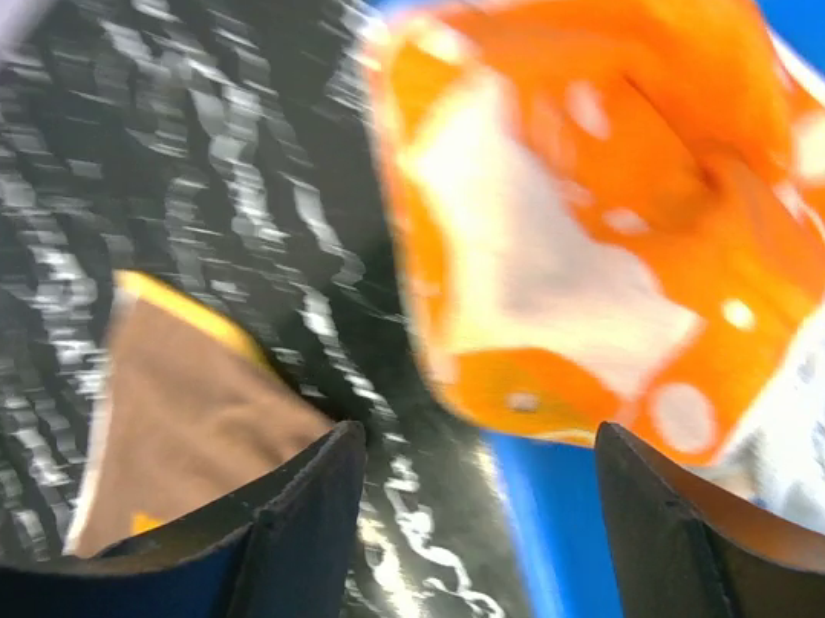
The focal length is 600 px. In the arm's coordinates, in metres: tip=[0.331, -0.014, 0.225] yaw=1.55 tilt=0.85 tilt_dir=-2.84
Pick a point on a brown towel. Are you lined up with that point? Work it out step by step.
Brown towel: pixel (195, 415)
Spot straight below the gripper: (564, 389)
Offset right in the image ≈ -0.312 m
Offset up in the image ≈ -0.047 m
Image right, in the arm's axes = (cos(yaw), sin(yaw)) = (cos(1.55), sin(1.55)) = (0.021, 1.000)
Image up, in the arm's axes = (-sin(yaw), cos(yaw)) = (-1.000, 0.021)
Move = offset right * image right + offset up * image up = -0.312 * (0.021, 1.000) + (-0.047) * (-1.000, 0.021) = (0.040, -0.313) m
Target = tip + move = (0.331, -0.014) + (0.040, -0.313) = (0.371, -0.327) m
Distance to move = sqrt(0.040^2 + (-0.313)^2) = 0.316 m
Lined up (within 0.02 m)? 0.316 >= 0.02, so no
